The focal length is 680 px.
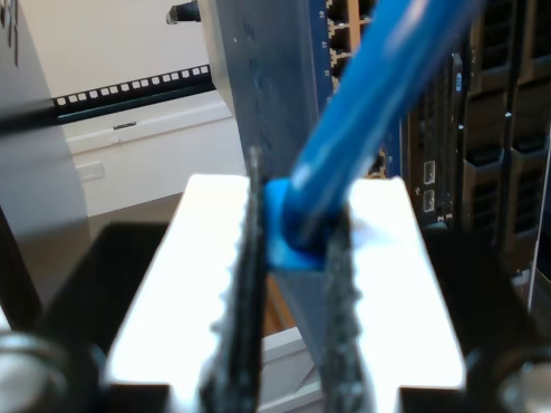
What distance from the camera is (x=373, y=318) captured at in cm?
7.4

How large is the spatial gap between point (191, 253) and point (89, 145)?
3936 millimetres

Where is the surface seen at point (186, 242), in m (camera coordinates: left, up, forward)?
(0.012, -0.005, 0.089)

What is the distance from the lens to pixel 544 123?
0.379 meters

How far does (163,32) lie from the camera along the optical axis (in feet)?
11.281

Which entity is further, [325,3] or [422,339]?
[325,3]

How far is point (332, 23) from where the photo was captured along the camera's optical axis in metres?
0.325

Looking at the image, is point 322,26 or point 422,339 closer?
point 422,339

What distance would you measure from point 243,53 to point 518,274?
0.240 meters

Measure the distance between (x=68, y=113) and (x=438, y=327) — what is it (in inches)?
42.31

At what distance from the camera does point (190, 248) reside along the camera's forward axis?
88mm

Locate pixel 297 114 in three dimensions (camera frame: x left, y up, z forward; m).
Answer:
(-0.012, 0.053, 0.389)

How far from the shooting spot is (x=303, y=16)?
325mm

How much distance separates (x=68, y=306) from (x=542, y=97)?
13.57 inches

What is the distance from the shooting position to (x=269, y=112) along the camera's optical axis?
0.462 meters

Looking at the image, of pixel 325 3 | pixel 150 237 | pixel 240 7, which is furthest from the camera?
pixel 240 7

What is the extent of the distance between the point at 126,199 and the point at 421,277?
4.042 metres

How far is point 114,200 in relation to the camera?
4017 millimetres

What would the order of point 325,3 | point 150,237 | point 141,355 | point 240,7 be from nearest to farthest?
1. point 141,355
2. point 150,237
3. point 325,3
4. point 240,7

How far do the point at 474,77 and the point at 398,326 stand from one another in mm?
304

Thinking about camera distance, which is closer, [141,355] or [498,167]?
[141,355]

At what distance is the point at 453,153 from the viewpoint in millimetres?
375

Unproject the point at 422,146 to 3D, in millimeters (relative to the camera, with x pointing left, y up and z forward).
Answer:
(-81, 33, 369)
